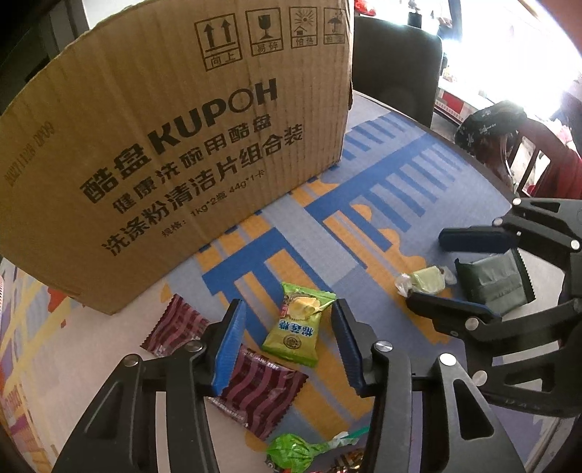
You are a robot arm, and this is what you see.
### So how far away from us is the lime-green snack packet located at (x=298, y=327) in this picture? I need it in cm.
Close to 11 cm.

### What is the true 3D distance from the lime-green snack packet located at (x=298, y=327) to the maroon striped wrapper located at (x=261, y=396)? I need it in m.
Around 0.04 m.

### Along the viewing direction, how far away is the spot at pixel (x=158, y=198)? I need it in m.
That's 0.10 m.

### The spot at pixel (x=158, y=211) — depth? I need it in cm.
About 10 cm.

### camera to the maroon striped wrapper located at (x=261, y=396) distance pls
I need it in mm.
It's roughly 99 mm from the lens.

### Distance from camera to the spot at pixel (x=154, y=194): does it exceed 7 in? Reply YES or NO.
NO

